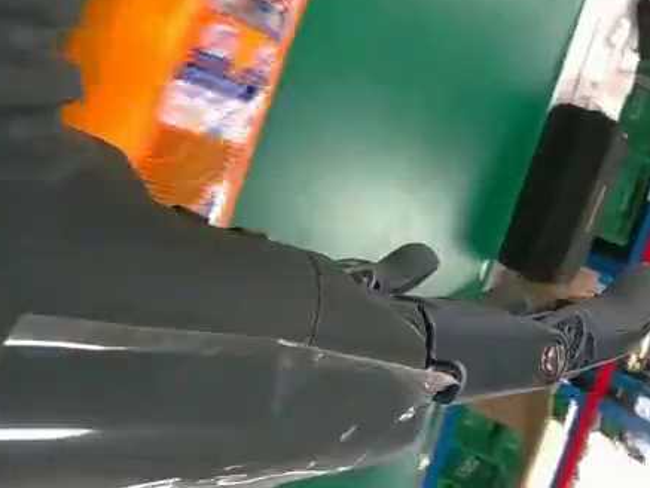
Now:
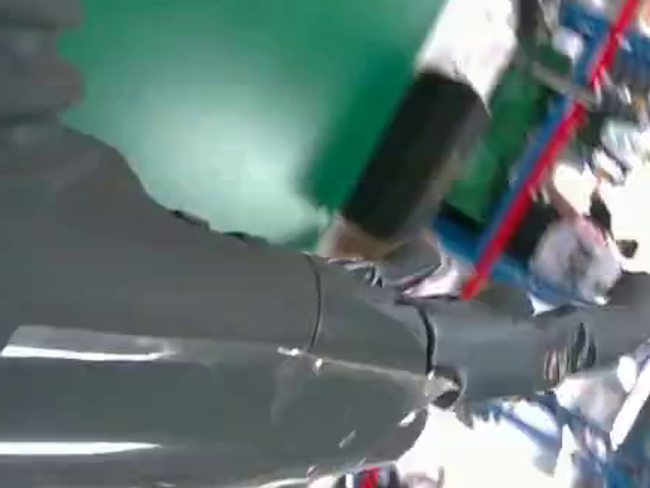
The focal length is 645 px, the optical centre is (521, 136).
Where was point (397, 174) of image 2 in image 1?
[549, 212]
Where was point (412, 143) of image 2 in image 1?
[559, 179]
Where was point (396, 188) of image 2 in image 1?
[550, 226]
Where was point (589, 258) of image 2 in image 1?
out of view
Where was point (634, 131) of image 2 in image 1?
out of view
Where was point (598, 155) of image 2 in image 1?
out of view
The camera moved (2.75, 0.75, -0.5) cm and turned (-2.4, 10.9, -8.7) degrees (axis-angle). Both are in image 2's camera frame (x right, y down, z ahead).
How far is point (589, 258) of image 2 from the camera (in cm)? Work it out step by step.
Same point in image 1: out of view, so can't triangulate
Estimated depth ≈ 271.4 cm
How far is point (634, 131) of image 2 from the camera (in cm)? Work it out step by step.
Same point in image 1: out of view, so can't triangulate
Estimated depth ≈ 402.5 cm
